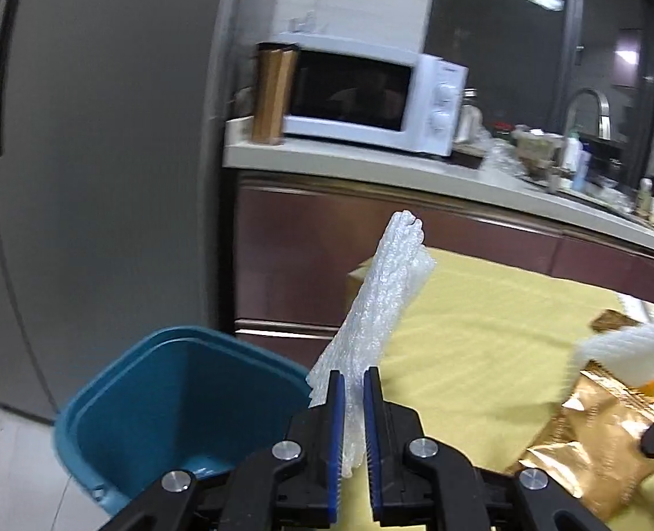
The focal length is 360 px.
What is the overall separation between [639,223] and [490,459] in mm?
1371

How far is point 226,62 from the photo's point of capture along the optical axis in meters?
0.530

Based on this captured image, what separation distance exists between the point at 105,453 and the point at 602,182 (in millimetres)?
1790

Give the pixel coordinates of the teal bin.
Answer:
(161,396)

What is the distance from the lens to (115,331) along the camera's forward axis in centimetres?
65.3

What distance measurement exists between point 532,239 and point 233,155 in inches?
25.77

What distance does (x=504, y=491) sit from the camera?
6.4 cm

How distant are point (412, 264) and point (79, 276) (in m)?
0.692

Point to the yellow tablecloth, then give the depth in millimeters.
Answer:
[492,332], 311 millimeters

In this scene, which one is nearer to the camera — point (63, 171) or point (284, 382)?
point (284, 382)

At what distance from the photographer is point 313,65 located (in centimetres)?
73.3

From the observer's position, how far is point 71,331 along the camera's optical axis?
2.123 feet

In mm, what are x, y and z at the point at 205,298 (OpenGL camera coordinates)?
(-230, -60, -648)

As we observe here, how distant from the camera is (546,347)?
298mm

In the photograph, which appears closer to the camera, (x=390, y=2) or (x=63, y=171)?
(x=63, y=171)

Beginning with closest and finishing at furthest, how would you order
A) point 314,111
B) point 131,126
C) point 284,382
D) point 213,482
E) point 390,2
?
point 213,482 → point 284,382 → point 131,126 → point 314,111 → point 390,2

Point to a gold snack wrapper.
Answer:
(591, 448)

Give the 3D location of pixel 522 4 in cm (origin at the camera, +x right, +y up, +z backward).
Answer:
(76.3, 108.9, -99.6)

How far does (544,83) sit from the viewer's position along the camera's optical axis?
3.799 ft

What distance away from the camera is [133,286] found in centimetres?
61.2

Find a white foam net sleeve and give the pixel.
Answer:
(376, 303)
